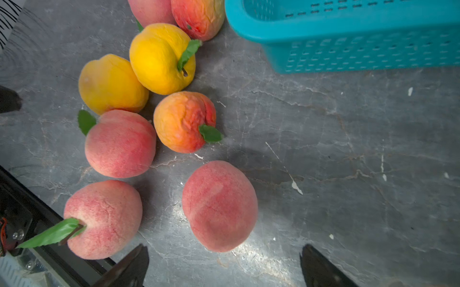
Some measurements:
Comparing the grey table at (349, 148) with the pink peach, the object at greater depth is the grey table.
